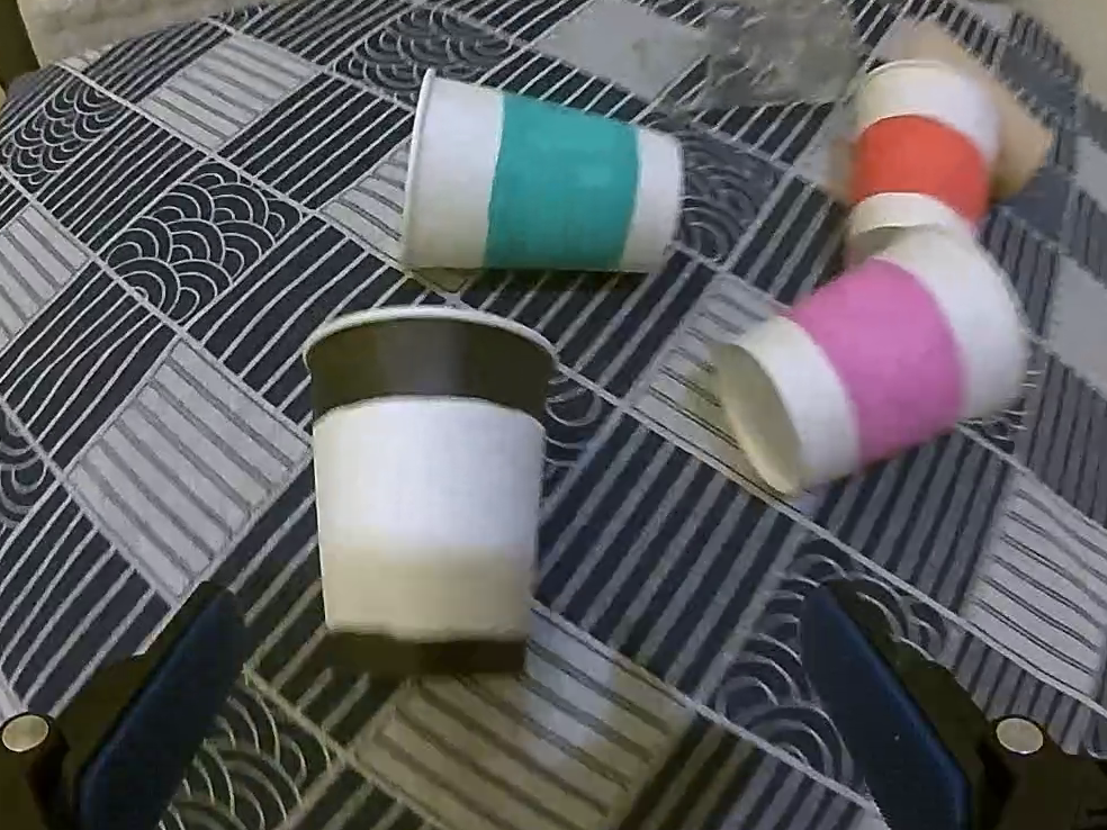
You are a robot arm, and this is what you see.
Input: How long is the black-banded paper cup @ <425, 432> in reality? Give it in mm. Roughly is fine. Use a full sentence.
Output: In the real world, the longest dimension of the black-banded paper cup @ <425, 432> is about 91 mm.
Input: Estimate the teal-banded cup @ <513, 179>'s real width, not how big it looks in the image. Give it in mm. Roughly is fine. Use a full sentence.
Output: The real-world width of the teal-banded cup @ <513, 179> is close to 57 mm.
Input: Compute the depth of the pink cup @ <914, 346> in camera coordinates. Give it in mm. Roughly is fine. Use a full sentence.
Output: The pink cup @ <914, 346> lies at roughly 188 mm from the camera.
Input: What gripper opening do I need for the black-banded paper cup @ <425, 432>? Give it in mm. Roughly is fine. Tell me briefly.
Output: Edge to edge, the black-banded paper cup @ <425, 432> spans 60 mm.
